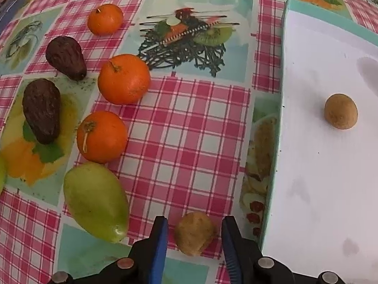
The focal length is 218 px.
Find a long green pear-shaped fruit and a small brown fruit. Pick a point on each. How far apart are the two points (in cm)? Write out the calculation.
Long green pear-shaped fruit: at (96, 202), depth ≈ 11.3 cm
Small brown fruit: at (195, 233), depth ≈ 11.7 cm
Offset in the image plane ≈ 5.8 cm
Depth offset = 11.7 − 11.3 = 0.4 cm
Straight-line distance = √(offset in the image plane² + depth offset²) = √(5.8² + 0.4²) = 5.8 cm
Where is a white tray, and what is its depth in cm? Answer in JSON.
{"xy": [358, 189], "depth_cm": 13.1}
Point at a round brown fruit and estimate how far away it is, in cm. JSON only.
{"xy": [339, 111], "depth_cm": 12.3}
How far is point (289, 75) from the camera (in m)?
0.151
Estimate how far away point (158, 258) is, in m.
0.084
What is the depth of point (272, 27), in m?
0.166
